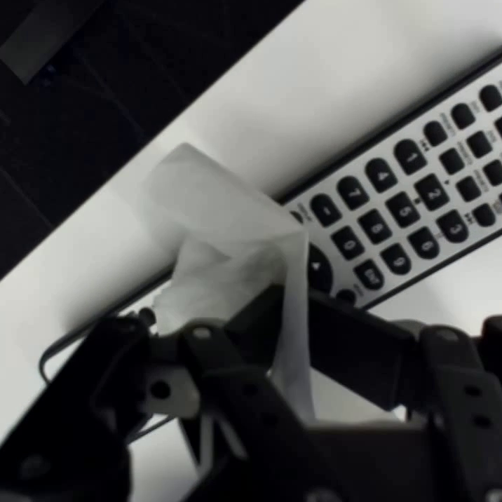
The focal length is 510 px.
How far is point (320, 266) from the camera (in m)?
0.17
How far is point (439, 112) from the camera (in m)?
0.15
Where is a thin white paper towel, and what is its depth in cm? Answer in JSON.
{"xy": [221, 207], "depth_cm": 16.8}
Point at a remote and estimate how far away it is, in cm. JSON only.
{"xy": [445, 172], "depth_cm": 16.1}
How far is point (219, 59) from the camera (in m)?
0.89
